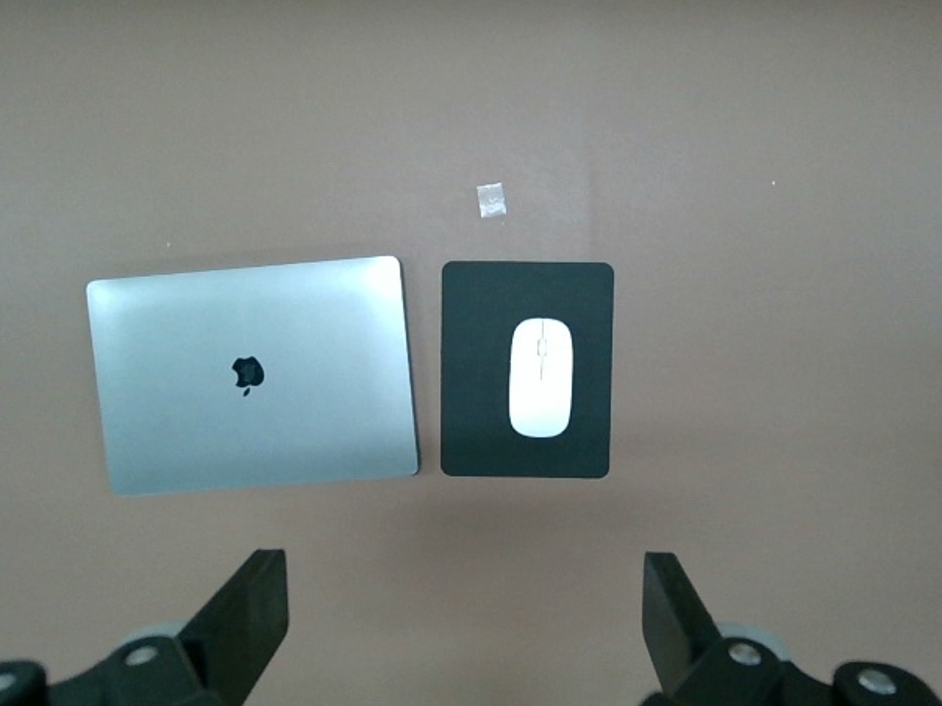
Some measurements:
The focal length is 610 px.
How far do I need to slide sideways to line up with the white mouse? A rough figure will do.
About 5 centimetres to the right, I think.
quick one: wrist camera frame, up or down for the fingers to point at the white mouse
Camera frame says up.
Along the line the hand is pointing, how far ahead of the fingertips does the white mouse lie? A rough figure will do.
Looks like 42 centimetres.
